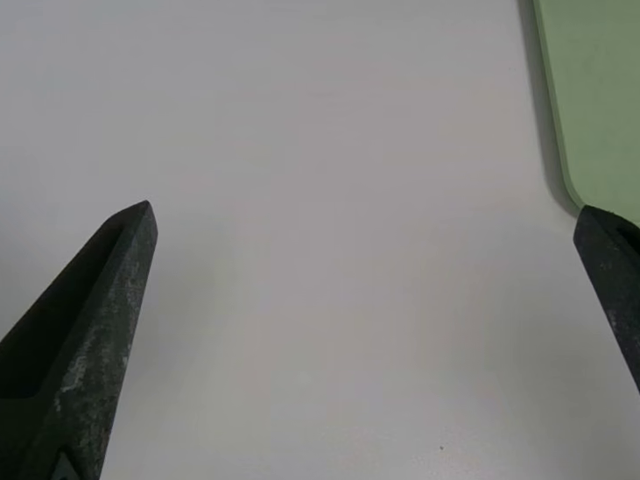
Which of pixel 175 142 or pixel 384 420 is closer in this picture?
pixel 384 420

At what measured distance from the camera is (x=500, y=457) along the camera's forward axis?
0.299 m

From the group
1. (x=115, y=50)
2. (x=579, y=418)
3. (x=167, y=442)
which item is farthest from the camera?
(x=115, y=50)

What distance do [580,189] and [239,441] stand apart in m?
0.254

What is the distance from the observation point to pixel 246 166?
1.111ft

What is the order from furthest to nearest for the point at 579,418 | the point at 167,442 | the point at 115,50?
the point at 115,50
the point at 579,418
the point at 167,442

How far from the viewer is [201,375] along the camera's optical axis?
29.9cm

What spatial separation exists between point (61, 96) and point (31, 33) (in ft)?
0.167

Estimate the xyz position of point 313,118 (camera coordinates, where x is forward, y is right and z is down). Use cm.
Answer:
(35.3, -0.4, -7.6)

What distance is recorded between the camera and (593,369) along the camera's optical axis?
319 millimetres

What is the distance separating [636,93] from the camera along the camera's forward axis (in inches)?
14.98

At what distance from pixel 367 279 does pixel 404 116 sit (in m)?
0.111

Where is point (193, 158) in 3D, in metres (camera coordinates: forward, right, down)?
(0.337, -0.075, -0.048)

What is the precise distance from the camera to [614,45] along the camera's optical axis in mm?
392

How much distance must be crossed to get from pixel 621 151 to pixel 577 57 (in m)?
0.074

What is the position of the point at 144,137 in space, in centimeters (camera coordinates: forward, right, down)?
(33.9, -10.5, -6.2)

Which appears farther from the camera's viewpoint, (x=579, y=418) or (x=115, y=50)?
(x=115, y=50)

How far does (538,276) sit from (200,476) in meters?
0.219

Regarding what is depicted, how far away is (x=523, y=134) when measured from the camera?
36.4cm

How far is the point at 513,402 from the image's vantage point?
0.309 metres

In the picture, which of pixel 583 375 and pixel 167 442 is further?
pixel 583 375

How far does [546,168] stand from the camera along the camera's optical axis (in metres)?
0.358

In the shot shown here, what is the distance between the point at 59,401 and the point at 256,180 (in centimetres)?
26.7
